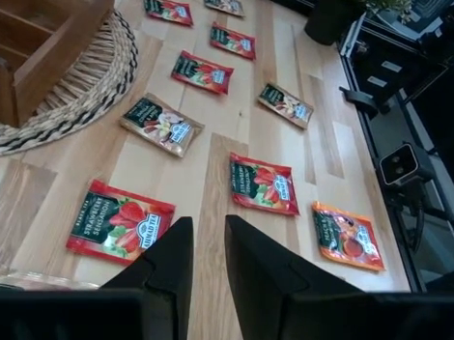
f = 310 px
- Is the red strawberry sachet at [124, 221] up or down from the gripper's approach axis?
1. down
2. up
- 1.
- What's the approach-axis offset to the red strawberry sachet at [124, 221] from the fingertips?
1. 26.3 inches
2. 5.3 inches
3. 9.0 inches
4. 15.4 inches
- 2.
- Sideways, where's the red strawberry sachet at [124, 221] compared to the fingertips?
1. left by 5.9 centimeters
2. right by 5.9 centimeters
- 1.
